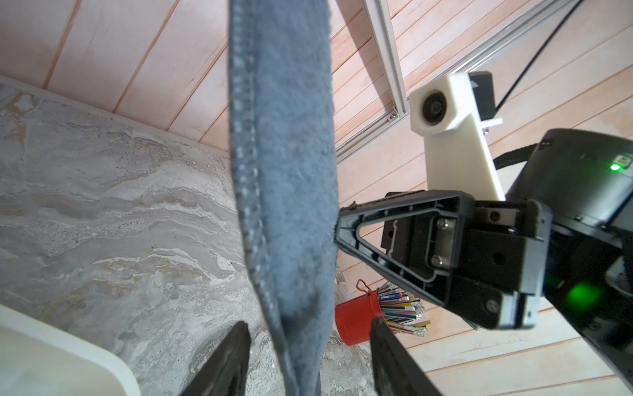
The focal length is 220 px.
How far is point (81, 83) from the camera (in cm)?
28.1
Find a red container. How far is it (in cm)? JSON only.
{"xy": [354, 314], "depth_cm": 50.1}
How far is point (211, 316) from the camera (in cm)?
29.0
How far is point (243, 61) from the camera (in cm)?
4.8
